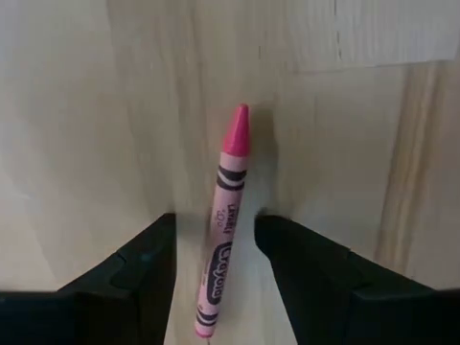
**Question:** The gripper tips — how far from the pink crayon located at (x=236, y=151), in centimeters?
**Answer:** About 4 cm

